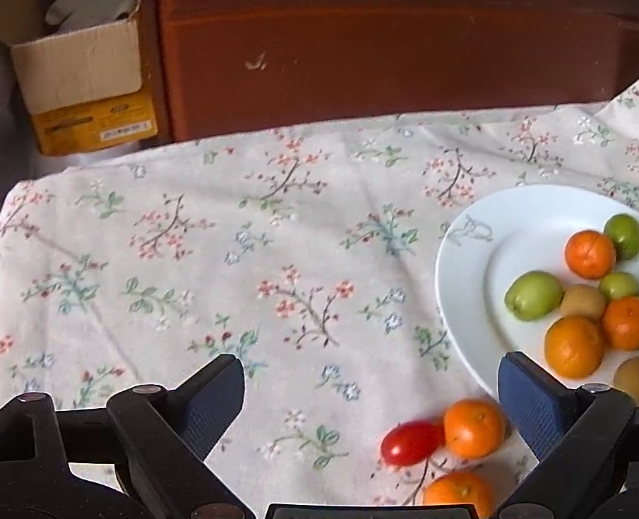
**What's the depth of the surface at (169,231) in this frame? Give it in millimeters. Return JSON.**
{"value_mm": 333}

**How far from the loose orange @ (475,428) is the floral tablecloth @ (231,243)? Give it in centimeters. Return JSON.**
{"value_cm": 18.5}

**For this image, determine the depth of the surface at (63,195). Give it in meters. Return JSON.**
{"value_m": 0.342}

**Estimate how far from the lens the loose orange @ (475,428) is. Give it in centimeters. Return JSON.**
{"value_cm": 22.5}

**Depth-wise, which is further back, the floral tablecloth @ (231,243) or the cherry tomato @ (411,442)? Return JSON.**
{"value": "floral tablecloth"}

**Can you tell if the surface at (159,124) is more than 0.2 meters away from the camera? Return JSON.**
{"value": true}

